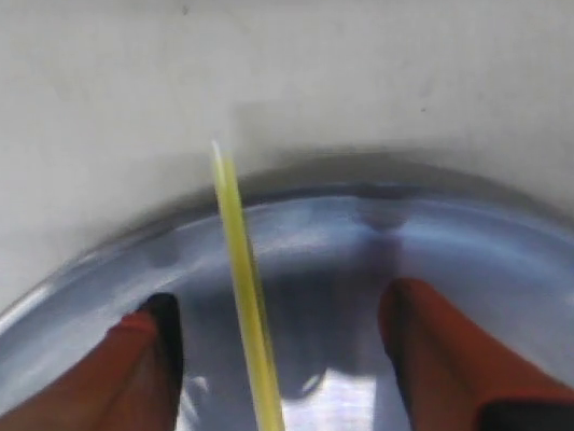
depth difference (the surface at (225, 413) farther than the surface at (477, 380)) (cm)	6
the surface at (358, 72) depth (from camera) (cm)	14
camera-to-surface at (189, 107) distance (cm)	14
